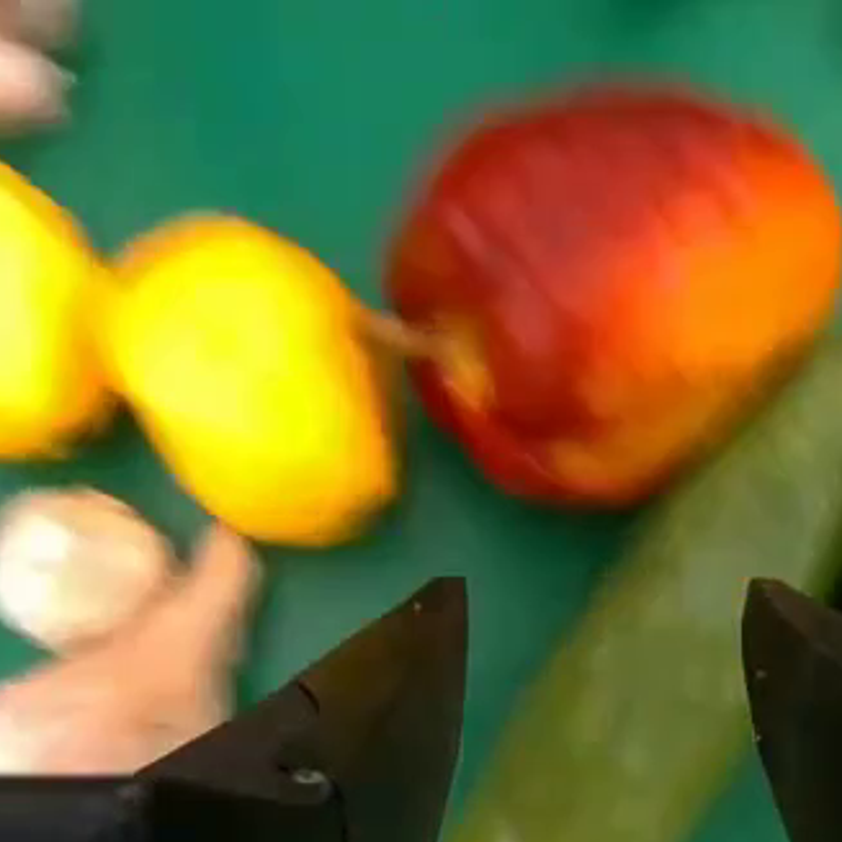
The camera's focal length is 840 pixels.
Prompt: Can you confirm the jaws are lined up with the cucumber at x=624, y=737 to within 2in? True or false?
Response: true

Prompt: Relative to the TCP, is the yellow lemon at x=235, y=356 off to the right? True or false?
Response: false

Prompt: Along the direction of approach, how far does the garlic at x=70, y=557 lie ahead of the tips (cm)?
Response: roughly 3.7cm

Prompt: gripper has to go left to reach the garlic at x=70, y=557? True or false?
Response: true

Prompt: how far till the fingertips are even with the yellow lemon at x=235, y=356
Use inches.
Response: roughly 1.9in

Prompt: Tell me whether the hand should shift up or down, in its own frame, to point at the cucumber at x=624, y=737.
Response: down

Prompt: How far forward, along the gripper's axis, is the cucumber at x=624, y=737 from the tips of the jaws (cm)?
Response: roughly 1.6cm

